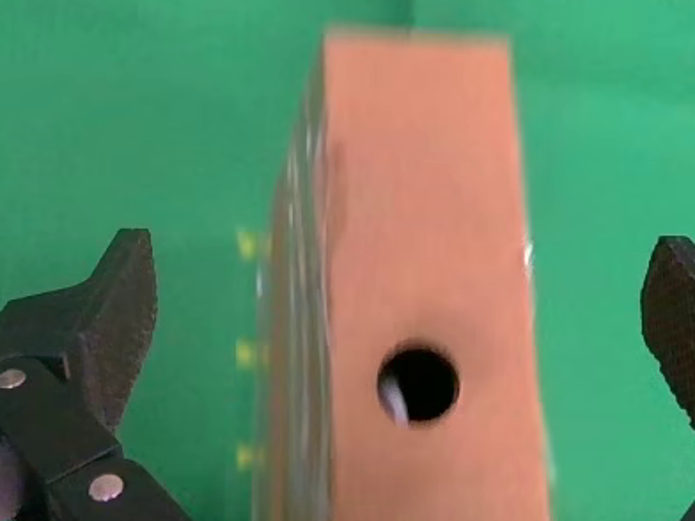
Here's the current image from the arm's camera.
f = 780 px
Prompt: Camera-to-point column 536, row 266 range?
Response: about 45.6 cm

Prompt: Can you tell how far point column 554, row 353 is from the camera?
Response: about 44.7 cm

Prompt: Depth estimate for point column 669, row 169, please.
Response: about 47.6 cm

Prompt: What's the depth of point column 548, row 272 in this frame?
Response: about 45.6 cm

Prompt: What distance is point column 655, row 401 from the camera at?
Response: about 44.7 cm

